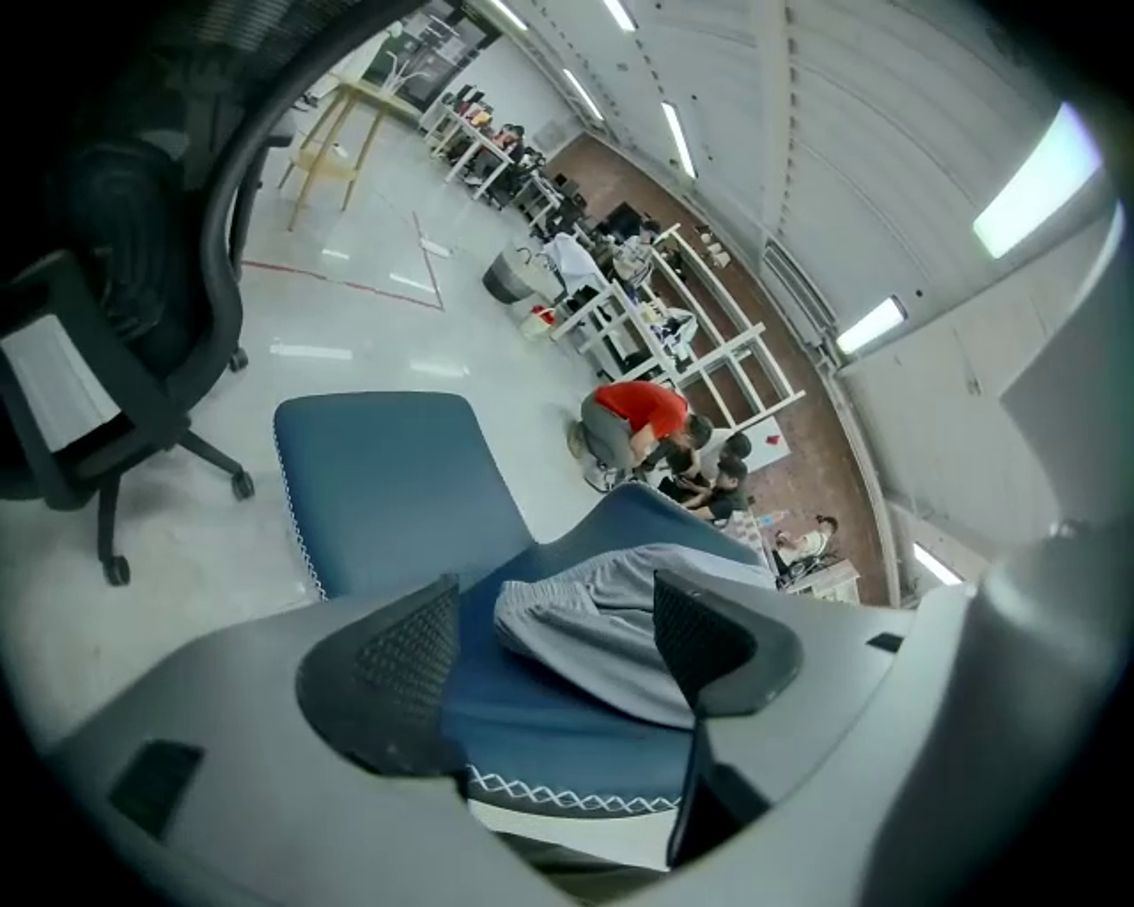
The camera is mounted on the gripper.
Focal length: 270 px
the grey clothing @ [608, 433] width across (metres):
0.30
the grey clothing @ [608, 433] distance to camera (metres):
1.65
